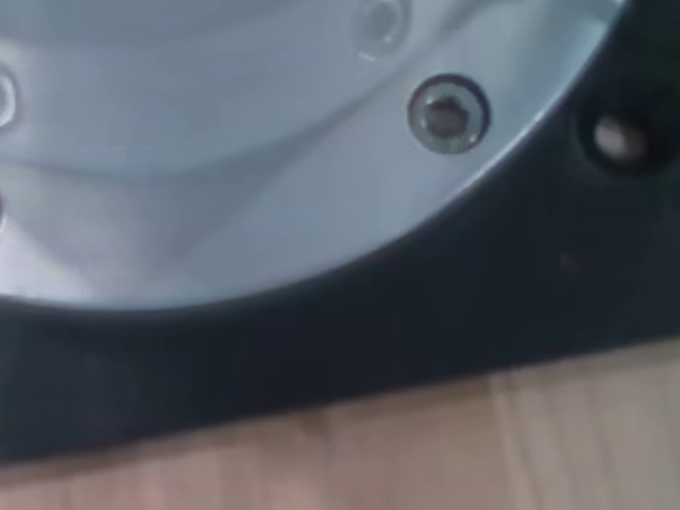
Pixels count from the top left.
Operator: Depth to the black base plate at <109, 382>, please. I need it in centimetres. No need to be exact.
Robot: From the lens, the black base plate at <109, 382> is about 17 cm away.
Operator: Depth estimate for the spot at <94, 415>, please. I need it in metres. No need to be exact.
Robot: Measured from the camera, the spot at <94, 415> is 0.17 m away.
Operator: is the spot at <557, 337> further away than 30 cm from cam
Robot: no
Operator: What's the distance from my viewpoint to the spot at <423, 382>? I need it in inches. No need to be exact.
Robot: The distance from the camera to the spot at <423, 382> is 7 in.
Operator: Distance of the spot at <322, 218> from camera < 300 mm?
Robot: yes
